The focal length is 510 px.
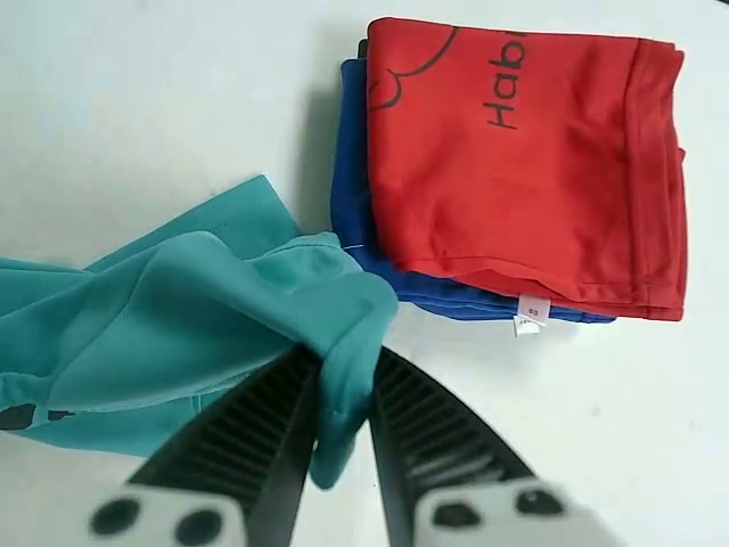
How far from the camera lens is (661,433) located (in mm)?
319

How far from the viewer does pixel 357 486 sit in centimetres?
27.7

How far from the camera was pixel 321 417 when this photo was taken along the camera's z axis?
4.83 inches

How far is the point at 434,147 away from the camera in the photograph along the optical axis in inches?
9.68

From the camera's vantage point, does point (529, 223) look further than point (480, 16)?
No

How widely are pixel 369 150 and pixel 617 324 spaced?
197 mm

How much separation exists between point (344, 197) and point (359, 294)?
12.6 cm

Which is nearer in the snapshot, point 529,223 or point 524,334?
point 529,223

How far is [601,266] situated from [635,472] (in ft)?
0.487

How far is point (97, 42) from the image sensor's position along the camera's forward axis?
11.29 inches

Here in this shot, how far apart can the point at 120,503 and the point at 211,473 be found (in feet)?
0.051

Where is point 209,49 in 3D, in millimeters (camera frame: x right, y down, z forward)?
(-97, -130, 300)

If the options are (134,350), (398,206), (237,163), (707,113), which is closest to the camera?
(134,350)

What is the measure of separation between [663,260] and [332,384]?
19.3 centimetres

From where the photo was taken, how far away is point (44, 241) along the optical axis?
0.264 m

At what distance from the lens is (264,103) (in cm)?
30.2

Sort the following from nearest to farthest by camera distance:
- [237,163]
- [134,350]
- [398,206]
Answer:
[134,350], [398,206], [237,163]

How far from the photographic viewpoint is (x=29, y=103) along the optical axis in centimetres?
27.4

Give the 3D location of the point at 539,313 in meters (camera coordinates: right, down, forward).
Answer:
(0.077, 0.019, 0.241)

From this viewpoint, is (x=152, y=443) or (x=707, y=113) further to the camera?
(x=707, y=113)

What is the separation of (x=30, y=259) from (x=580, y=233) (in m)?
0.274

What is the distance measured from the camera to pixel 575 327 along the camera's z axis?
1.046ft

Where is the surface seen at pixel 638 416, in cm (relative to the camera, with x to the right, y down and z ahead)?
(16.2, 8.8, 31.8)
